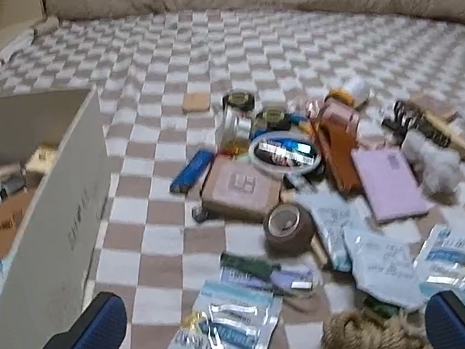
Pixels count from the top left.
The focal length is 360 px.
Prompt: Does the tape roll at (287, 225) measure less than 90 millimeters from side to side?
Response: Yes

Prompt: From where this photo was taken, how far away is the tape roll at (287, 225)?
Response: Looks like 12.5 inches.

